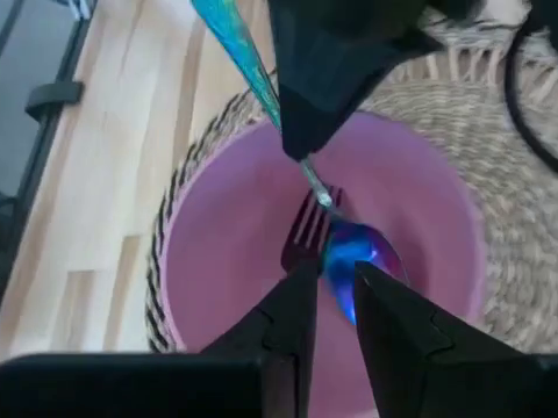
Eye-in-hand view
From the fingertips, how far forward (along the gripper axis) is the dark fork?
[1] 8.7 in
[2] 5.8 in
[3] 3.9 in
3

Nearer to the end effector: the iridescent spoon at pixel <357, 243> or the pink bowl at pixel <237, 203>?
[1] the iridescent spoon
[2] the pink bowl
1

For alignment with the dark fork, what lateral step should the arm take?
Left by 0.4 in

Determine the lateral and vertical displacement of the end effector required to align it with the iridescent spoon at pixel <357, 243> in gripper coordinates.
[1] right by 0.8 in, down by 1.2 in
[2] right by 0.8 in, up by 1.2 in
1

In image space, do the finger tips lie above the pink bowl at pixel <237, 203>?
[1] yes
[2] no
2

